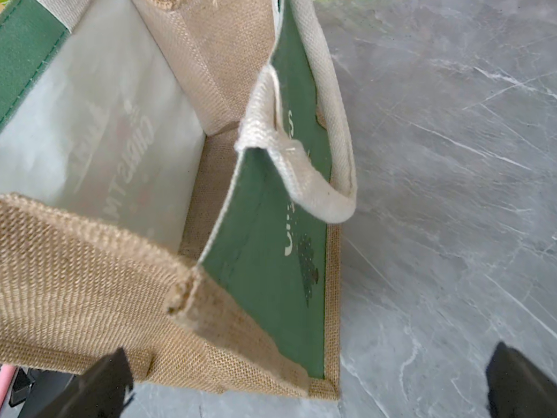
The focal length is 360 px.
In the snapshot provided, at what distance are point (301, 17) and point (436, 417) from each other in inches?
10.95

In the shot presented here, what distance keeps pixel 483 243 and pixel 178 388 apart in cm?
29.2

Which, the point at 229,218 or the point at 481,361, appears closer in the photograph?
the point at 229,218

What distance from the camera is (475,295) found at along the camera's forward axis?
305 millimetres

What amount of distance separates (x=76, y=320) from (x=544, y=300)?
0.332m

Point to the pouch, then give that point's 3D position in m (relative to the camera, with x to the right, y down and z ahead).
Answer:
[38,247], at (-0.085, 0.012, 0.136)

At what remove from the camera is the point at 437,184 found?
0.353m

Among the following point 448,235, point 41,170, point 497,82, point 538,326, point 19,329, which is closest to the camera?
point 19,329

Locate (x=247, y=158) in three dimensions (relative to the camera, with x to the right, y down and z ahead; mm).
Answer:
(-10, -17, 127)

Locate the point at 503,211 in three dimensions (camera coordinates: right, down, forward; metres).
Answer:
(0.211, 0.002, 0.327)

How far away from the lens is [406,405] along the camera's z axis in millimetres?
286

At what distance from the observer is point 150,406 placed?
32.8 centimetres

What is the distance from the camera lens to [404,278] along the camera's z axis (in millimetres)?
324

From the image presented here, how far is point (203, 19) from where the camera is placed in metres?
0.257

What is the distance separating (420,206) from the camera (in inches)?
13.66

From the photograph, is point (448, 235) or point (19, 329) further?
point (448, 235)

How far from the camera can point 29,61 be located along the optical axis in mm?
223

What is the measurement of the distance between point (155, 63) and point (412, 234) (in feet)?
0.918
